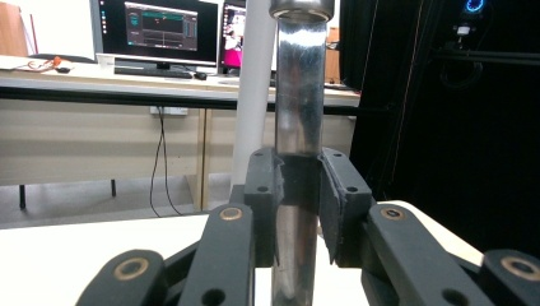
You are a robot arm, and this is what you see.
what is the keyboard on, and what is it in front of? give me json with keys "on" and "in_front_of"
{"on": "desk", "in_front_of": "monitor"}
Which is nearer to the camera, would you say: the spot at pixel (x=218, y=36) or the shiny handle located at (x=299, y=128)?
The shiny handle located at (x=299, y=128).
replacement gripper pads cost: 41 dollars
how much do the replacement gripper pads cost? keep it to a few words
41 dollars
What's the depth of the spot at pixel (x=248, y=28) in this frame? I need it in cm.
Approximately 16 cm.
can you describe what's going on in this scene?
a dark two-fingered gripper is closed around a shiny upright metal tube, with a white surface below. behind it there's a white pole and a long desk with computer monitors, and the right side of the view is mostly black.
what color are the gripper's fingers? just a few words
black or dark grey
